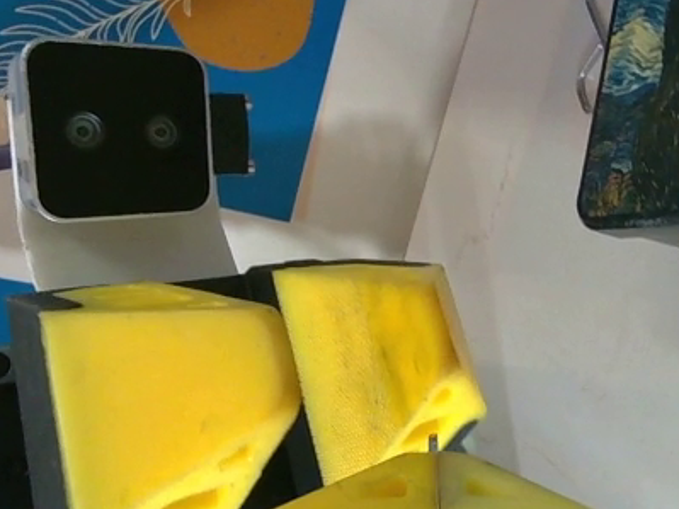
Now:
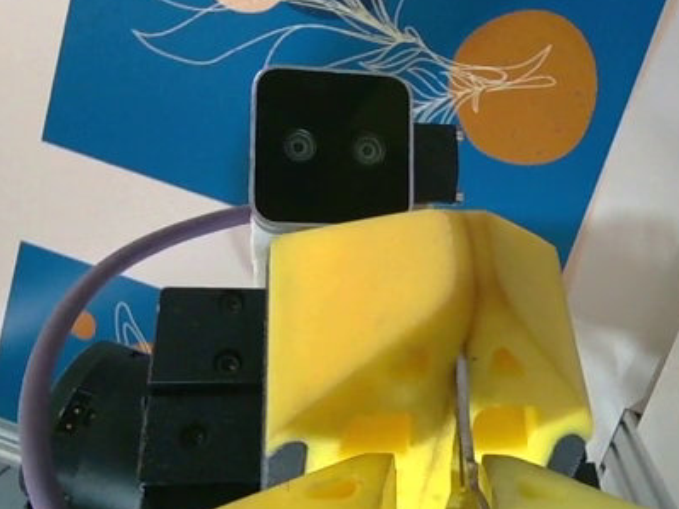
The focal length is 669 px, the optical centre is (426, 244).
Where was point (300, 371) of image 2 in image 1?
moved
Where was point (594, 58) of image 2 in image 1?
out of view
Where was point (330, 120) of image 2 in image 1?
moved
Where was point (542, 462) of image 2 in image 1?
moved
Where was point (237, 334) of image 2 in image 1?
moved
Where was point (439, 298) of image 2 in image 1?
moved
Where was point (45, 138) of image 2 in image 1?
out of view
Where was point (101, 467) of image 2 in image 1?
moved
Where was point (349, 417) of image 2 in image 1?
moved
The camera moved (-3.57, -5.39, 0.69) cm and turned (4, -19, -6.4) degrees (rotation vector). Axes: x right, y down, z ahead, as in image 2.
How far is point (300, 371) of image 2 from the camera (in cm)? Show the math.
Same point in image 1: it moved, so can't triangulate
Estimated depth: about 9.1 cm
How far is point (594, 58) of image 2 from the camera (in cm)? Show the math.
Same point in image 1: out of view, so can't triangulate
Estimated depth: about 70.4 cm
